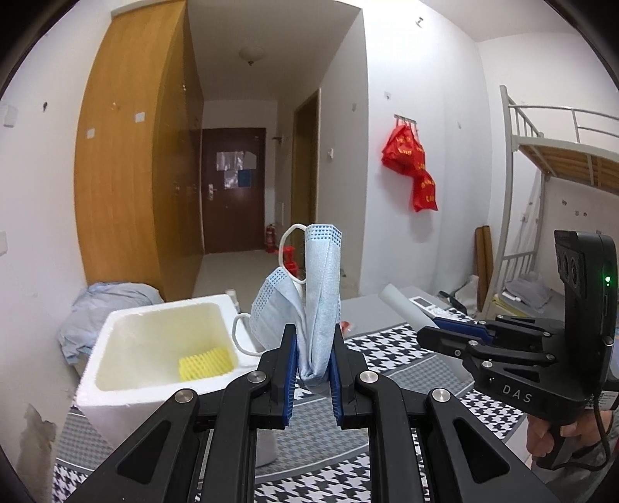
**Which one is less deep in the scene, the point at (365, 321) or the point at (402, 201)?**
The point at (365, 321)

**is the point at (435, 254) behind the point at (318, 179) depth-wise**
No

**Which is farther from the spot the photo was taken from, the point at (342, 87) or the point at (275, 176)?**
The point at (275, 176)

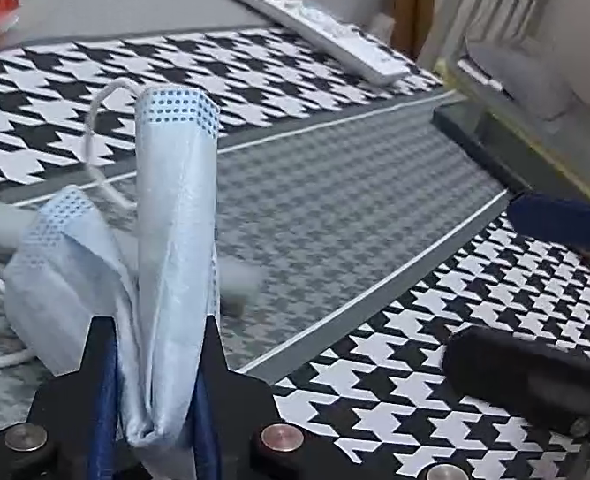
**Which one is less deep in the scene, the point at (198, 287) or the point at (440, 248)?**
The point at (198, 287)

**is the point at (541, 285) behind the point at (385, 316) depth-wise**
Yes

**Which is farther from the spot the photo was taken from, the point at (321, 309) or the point at (485, 235)?**
The point at (485, 235)

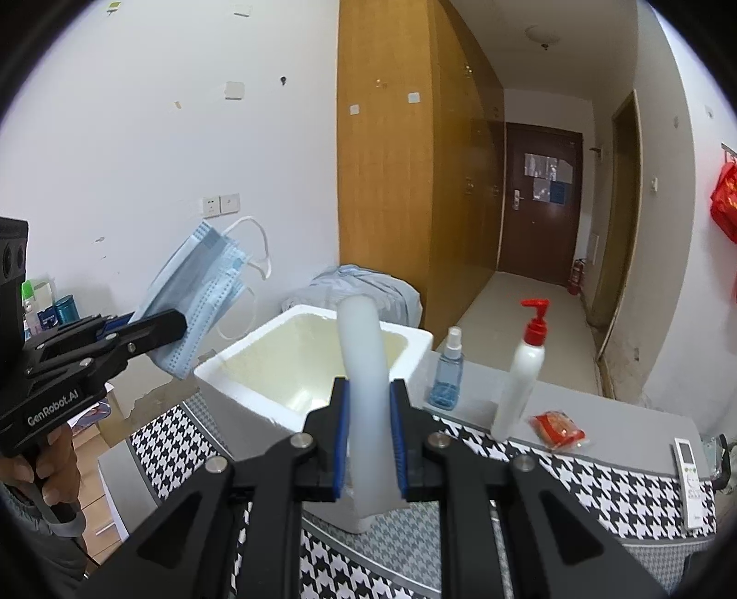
**Which one is less deep in the scene, the point at (173, 456) or the point at (371, 491)?**
The point at (371, 491)

**is the point at (467, 425) behind the point at (538, 143) depth-wise**
No

**Which is farther from the spot the photo was taken from, the point at (251, 252) or the point at (259, 453)?**
The point at (251, 252)

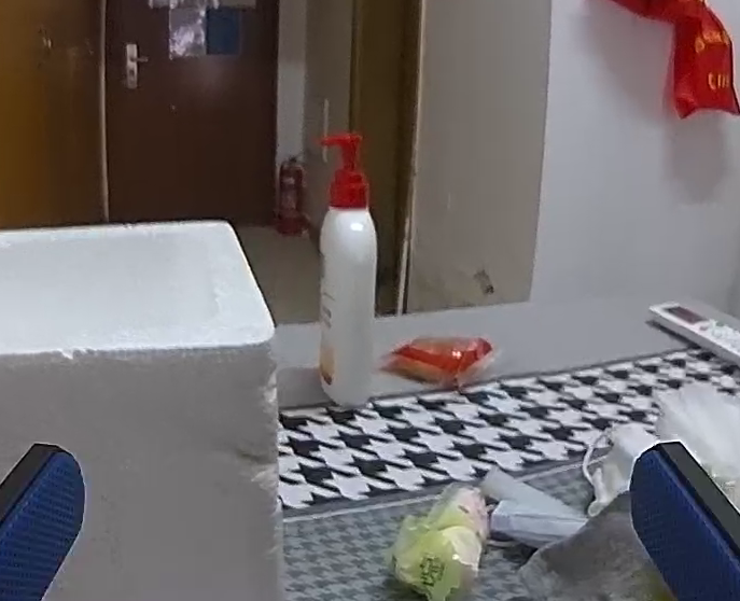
**Which one is less deep in the scene, the point at (503, 38) or the point at (111, 150)?**
The point at (503, 38)

**is the point at (261, 59) behind the point at (578, 220) depth-wise**
Yes

**Which is farther from the spot the photo was taken from, the point at (638, 81) or the point at (148, 215)?**
The point at (148, 215)

